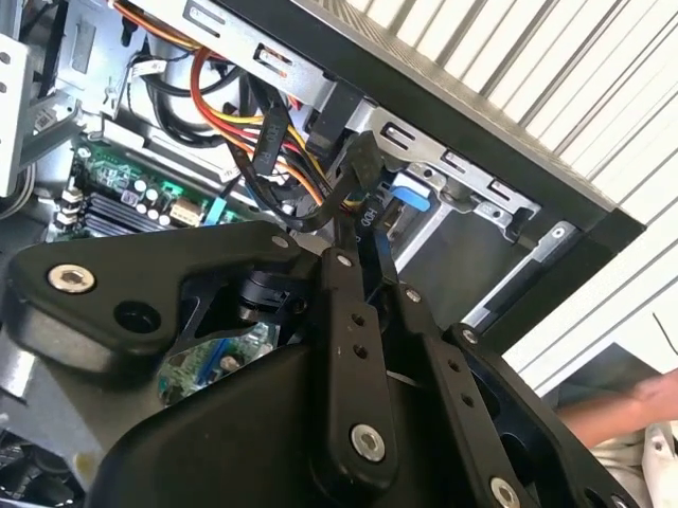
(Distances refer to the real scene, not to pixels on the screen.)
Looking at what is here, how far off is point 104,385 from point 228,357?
37.4 cm

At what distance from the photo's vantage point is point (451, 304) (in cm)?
22.7

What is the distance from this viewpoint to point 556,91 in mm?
301

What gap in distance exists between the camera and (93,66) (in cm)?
22.9

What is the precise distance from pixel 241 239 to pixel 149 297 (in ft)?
0.112

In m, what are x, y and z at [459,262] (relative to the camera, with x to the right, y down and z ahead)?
(0.071, 0.006, 0.246)

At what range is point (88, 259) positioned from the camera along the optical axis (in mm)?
72

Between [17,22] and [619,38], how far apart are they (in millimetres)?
347

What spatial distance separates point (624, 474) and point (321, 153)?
85.2cm

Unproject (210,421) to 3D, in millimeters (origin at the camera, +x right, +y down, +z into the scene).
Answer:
(-19, 25, 62)

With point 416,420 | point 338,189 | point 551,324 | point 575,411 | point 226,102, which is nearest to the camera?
point 416,420

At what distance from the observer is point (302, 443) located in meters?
0.067

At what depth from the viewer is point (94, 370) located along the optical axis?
0.063m

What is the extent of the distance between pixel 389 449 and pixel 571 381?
2.605 feet

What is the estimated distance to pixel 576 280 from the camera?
0.175 meters

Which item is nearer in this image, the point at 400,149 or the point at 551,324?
the point at 400,149

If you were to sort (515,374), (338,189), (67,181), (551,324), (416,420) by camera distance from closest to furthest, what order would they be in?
(416,420) → (515,374) → (338,189) → (67,181) → (551,324)

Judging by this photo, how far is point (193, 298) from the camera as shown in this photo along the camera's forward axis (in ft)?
0.304

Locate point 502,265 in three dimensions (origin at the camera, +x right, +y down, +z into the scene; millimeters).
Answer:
(75, 5, 190)

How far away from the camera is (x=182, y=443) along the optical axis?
0.057 meters

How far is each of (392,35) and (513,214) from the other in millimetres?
167

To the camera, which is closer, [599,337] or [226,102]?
[226,102]

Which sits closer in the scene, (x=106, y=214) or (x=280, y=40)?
(x=280, y=40)
